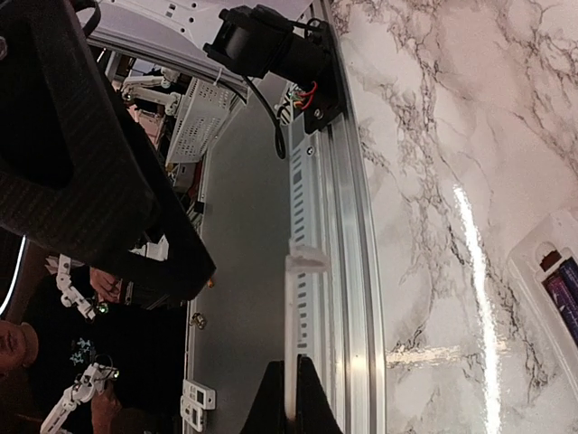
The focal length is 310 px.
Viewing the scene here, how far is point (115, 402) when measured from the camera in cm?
71.0

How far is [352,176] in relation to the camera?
301mm

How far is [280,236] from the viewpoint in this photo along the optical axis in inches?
15.66

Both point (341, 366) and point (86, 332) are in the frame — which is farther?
point (86, 332)

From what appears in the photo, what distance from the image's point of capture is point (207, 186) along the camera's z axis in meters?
0.77

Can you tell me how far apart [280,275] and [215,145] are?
521 mm

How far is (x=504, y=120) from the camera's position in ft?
0.56

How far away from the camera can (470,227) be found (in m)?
0.18

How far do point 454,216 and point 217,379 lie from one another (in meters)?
0.45

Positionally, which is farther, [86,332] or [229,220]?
[86,332]

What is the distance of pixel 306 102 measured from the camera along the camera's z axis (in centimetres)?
38.8

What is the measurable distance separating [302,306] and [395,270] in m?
0.12

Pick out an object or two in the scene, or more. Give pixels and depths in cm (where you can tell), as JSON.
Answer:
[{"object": "thin white plate", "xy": [291, 307]}, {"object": "aluminium rail", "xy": [348, 271], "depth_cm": 27.6}, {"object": "batteries", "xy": [564, 292]}]

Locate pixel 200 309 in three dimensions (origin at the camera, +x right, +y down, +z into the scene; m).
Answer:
(-0.171, 0.197, 0.615)

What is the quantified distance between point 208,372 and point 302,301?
0.32m

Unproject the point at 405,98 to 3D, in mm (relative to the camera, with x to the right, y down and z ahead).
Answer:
(113, -107, 258)

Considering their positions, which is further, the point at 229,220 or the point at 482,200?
the point at 229,220

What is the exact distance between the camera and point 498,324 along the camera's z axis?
0.485ft
